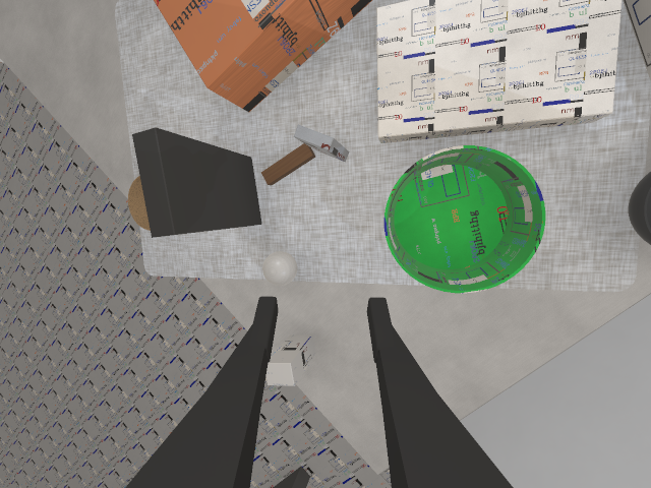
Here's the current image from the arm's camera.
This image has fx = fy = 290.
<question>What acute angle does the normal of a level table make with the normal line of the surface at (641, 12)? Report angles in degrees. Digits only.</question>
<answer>90</answer>
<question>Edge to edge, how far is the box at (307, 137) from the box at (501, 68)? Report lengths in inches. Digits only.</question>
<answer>1.4</answer>
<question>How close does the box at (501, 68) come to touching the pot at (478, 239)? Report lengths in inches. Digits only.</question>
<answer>0.9</answer>
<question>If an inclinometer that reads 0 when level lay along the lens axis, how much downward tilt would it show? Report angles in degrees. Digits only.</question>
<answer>72</answer>
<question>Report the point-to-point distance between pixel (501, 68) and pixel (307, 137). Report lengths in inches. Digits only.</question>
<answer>6.8</answer>
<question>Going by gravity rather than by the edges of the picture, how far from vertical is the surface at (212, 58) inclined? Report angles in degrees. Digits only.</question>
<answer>90</answer>
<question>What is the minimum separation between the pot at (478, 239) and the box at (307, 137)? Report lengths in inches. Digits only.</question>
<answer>2.6</answer>
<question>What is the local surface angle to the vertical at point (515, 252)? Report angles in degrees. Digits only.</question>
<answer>1</answer>
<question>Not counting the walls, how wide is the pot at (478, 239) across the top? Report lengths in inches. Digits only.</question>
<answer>4.3</answer>
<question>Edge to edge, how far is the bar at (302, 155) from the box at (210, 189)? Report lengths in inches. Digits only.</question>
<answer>0.6</answer>
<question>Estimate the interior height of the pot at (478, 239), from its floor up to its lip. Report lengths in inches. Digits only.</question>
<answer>2.8</answer>
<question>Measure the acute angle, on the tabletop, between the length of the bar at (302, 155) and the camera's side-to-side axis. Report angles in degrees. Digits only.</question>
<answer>29</answer>
